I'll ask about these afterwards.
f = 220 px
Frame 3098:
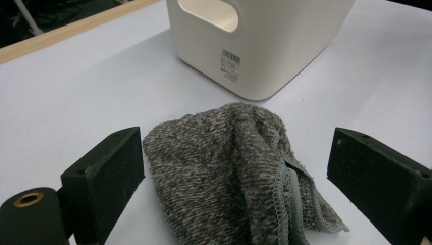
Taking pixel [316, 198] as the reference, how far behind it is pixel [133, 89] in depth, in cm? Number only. 12
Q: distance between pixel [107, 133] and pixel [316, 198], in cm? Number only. 22
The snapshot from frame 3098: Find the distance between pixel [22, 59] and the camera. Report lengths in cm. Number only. 33
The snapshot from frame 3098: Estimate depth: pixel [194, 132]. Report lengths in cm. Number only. 19
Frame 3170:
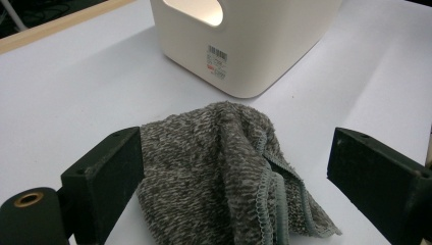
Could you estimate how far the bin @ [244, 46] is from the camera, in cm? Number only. 21
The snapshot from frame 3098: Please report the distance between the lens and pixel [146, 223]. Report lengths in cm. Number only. 19
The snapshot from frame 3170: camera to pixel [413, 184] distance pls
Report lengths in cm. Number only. 6
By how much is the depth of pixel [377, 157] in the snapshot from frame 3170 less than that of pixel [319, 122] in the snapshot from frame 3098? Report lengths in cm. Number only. 19
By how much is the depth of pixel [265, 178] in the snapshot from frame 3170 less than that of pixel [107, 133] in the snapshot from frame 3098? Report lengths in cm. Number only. 13
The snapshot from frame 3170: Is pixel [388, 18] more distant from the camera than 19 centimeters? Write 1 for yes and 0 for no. 1
